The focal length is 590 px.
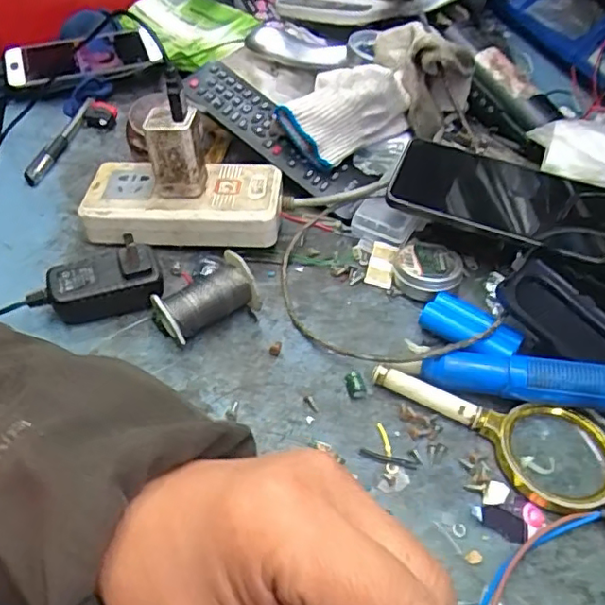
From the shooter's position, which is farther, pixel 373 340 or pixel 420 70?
pixel 420 70

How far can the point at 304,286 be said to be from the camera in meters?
0.45

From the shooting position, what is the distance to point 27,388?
0.789 ft

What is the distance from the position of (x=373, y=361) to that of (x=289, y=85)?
0.965ft

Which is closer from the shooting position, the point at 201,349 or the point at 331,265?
the point at 201,349

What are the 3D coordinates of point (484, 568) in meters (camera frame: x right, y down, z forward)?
(0.095, 0.138, 0.308)

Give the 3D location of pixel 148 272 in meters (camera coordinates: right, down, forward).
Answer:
(-0.103, -0.020, 0.398)

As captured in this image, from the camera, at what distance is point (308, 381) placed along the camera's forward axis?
0.38 meters

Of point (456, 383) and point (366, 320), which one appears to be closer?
point (456, 383)

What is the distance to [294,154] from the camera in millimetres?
495

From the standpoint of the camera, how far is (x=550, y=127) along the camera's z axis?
0.53 metres

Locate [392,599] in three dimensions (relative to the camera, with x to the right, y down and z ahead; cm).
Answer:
(2.4, 7.7, 15.4)

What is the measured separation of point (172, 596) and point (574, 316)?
332mm

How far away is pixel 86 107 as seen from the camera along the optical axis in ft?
1.87

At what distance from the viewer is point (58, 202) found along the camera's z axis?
0.49 meters

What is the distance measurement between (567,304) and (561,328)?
0.02 metres

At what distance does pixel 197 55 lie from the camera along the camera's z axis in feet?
1.99

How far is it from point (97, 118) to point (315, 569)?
1.685 feet

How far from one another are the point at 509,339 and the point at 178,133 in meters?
0.27

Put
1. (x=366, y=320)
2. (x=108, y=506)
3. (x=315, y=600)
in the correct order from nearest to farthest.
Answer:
(x=315, y=600) < (x=108, y=506) < (x=366, y=320)

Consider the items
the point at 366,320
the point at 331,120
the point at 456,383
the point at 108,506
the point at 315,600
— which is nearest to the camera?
the point at 315,600

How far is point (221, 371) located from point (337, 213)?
0.568 feet

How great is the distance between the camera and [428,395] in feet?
1.21
